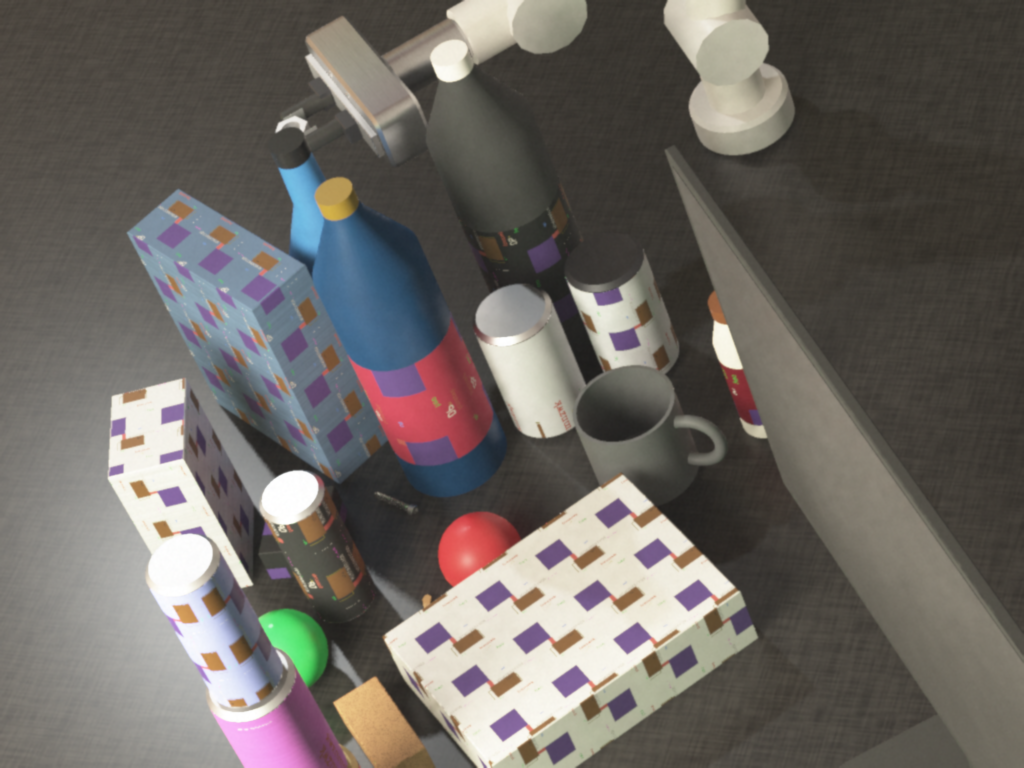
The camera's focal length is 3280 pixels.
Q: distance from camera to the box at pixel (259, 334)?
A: approximately 8.5 ft
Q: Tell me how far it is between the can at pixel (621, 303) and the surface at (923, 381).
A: approximately 0.8 ft
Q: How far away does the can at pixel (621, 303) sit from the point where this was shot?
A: approximately 8.6 ft
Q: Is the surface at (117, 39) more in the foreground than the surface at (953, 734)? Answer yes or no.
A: no
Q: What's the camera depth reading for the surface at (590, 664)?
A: approximately 8.0 ft
